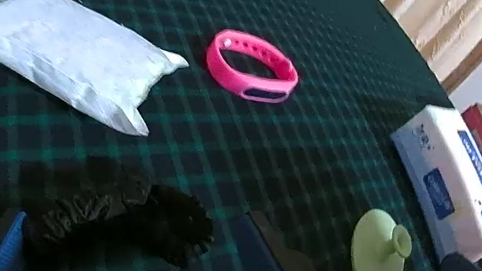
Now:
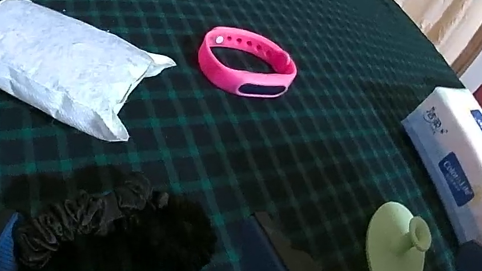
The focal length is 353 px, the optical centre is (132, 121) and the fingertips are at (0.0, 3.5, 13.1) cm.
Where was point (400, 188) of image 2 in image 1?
[385, 198]
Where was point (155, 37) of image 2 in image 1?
[167, 35]
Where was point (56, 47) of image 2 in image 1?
[80, 40]
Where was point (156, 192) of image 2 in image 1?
[156, 187]
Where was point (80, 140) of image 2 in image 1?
[94, 131]
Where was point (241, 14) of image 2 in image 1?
[247, 18]
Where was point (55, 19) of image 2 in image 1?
[78, 12]
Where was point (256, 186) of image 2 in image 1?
[255, 184]
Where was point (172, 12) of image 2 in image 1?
[182, 11]
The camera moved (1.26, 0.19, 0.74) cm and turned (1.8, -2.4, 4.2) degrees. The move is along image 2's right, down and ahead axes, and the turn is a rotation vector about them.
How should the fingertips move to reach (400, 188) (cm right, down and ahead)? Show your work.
Match in image 1: (385, 198)
Lens distortion: too large to triangulate
Depth ≈ 17.5 cm
Right of the camera ≈ 17.1 cm
Down from the camera ≈ 4.3 cm
From the fingertips = (right, down, depth) - fingertips = (17.1, 4.3, 17.5) - (0.0, 3.5, 13.1) = (17.1, 0.8, 4.4) cm
Between the fingers? no
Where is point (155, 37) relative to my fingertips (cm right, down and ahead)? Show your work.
Match in image 1: (167, 35)
Lens distortion: small
Corrected for the turn = (167, 35) rotated by (-1.8, 2.4, -4.2) degrees = (176, 43)
Parallax in x = 176 - 155 = 21 px
Pixels from centre = 176 - 132 = 44 px
Depth = (focal length · move right - pixels from centre · move ahead) / parallax = (353 · 1.26 - 44 · 0.74) / 21 = (444.78 - 32.56) / 21 = 412.22 / 21 = 19.6 cm
Right of the camera = (x - centre x) · depth / focal length = (155 - 132) · 19.6 / 353 = 1.3 cm
Down from the camera = (y - centre y) · depth / focal length = (37 - 121) · 19.6 / 353 = -4.7 cm
From the fingertips = (right, down, depth) - fingertips = (1.3, -4.7, 19.6) - (0.0, 3.5, 13.1) = (1.3, -8.2, 6.5) cm
Between the fingers? no
